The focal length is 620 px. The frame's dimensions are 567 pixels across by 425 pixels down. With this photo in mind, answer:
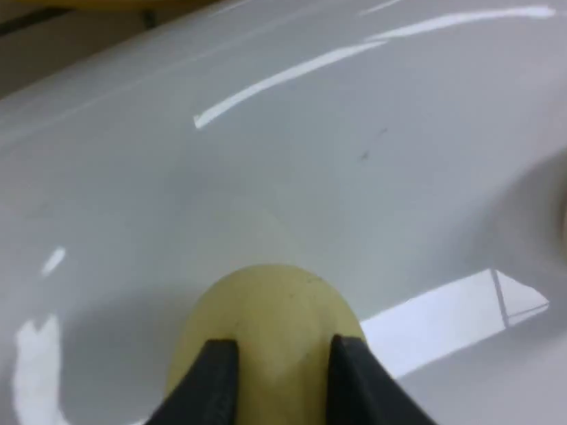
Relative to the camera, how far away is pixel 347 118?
15.1 centimetres

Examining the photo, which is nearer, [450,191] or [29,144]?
[29,144]

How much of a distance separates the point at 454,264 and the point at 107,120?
0.098 m

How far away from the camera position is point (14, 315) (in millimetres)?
139

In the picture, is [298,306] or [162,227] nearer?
[298,306]

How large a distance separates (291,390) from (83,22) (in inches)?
3.58

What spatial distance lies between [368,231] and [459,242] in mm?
27

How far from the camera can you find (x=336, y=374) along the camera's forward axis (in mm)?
102

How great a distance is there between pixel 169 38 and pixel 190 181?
3.3 centimetres

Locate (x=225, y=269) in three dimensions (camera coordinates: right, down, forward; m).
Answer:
(-0.014, 0.014, 0.153)

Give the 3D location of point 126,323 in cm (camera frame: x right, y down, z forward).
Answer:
(-3.8, 2.7, 14.9)

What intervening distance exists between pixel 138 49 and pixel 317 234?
0.062 meters

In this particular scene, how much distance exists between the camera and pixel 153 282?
0.486 ft

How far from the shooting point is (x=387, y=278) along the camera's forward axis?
16.6 centimetres

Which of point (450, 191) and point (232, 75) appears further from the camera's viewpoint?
point (450, 191)

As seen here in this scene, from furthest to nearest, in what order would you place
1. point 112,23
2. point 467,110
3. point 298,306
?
point 467,110, point 112,23, point 298,306

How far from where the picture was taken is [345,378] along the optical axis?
0.099m

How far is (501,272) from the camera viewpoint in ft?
0.574

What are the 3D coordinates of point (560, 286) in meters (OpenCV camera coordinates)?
(0.079, 0.021, 0.182)

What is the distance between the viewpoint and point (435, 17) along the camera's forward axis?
15.0 cm

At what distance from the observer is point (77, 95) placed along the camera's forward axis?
12.7 cm

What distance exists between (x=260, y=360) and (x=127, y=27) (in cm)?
8.1

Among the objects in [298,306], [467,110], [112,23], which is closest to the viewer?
[298,306]
